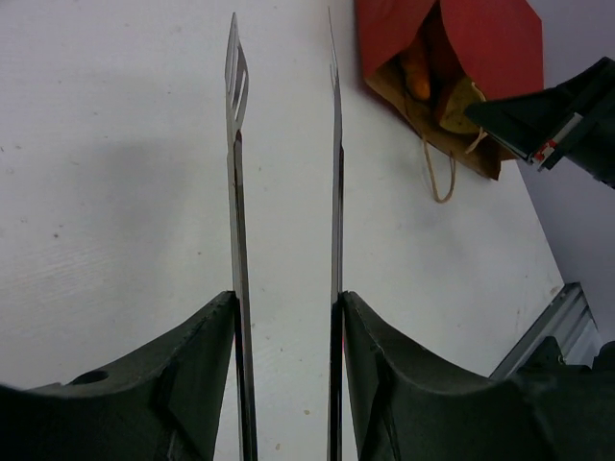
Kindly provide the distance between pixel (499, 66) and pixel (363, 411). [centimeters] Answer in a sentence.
The distance of pixel (499, 66) from pixel (363, 411) is about 48.0 centimeters.
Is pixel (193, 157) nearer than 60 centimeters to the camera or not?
yes
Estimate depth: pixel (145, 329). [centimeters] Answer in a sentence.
Measured from the camera, pixel (145, 329) is 24.3 centimeters away.
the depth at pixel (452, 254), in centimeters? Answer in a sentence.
Pixel (452, 254) appears at a camera distance of 48.1 centimeters.
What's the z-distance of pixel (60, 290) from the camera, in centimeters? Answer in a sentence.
The range from the camera to pixel (60, 290) is 22.1 centimeters.
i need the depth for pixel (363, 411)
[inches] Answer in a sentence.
The distance between the lens and pixel (363, 411) is 3.6 inches.
